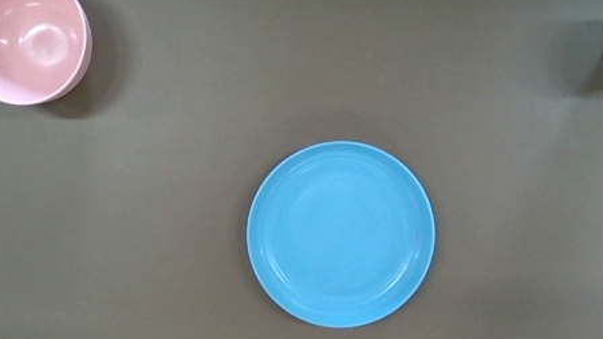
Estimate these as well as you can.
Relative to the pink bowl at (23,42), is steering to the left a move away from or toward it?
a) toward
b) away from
a

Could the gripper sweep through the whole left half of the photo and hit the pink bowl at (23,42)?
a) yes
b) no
a

